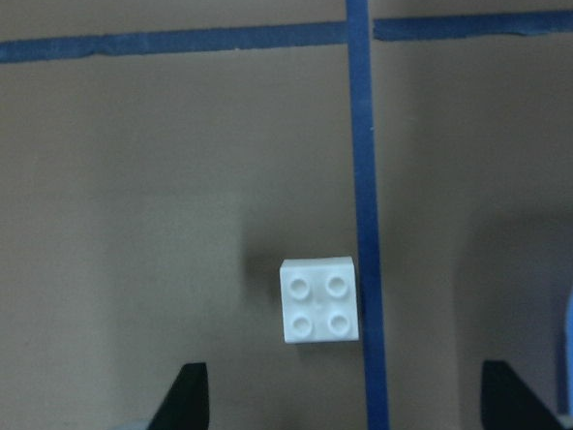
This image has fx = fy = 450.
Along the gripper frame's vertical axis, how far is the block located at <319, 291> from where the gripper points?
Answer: 0.025 m up
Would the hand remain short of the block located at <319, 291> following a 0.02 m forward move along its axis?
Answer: no
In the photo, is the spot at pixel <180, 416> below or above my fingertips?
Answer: below
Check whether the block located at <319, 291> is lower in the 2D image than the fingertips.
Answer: no
